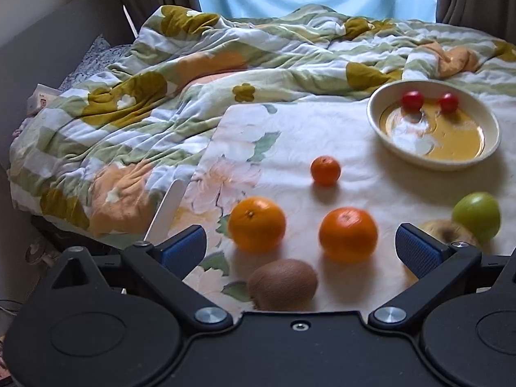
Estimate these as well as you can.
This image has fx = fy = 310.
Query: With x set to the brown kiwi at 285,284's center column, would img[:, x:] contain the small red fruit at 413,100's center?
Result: Yes
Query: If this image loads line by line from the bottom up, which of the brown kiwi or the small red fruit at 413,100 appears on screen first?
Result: The brown kiwi
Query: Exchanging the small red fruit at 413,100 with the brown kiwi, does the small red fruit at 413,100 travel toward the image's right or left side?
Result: Left
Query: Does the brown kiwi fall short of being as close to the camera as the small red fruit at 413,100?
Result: No
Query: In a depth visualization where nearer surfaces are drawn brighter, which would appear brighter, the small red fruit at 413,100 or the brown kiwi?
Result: The brown kiwi
